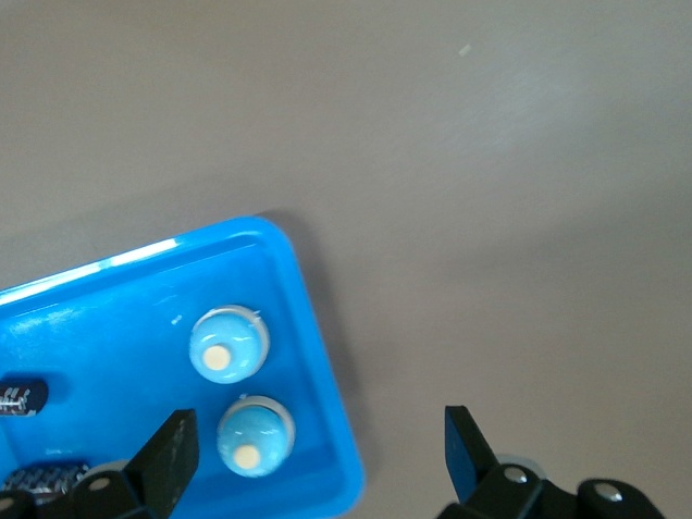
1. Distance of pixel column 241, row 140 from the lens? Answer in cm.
34.4 cm
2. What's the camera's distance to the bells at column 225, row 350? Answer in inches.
12.6 in
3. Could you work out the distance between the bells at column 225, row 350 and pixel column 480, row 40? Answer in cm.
31.3 cm
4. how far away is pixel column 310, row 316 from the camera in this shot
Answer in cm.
32.8 cm
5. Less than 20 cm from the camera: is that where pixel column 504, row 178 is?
No
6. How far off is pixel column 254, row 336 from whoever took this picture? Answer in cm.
33.7 cm
